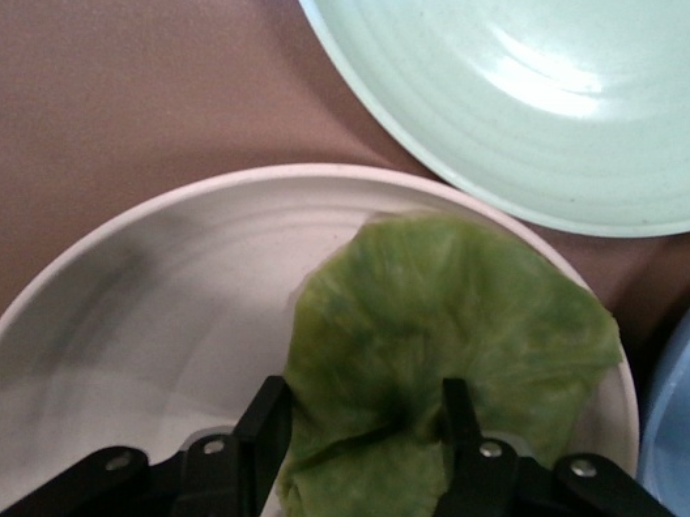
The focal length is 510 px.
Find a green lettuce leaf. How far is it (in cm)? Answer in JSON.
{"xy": [458, 315], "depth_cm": 14.5}
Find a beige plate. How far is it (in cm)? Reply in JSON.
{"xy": [144, 302], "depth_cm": 14.2}
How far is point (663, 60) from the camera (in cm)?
15.0
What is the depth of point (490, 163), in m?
0.14
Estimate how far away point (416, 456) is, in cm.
14.6
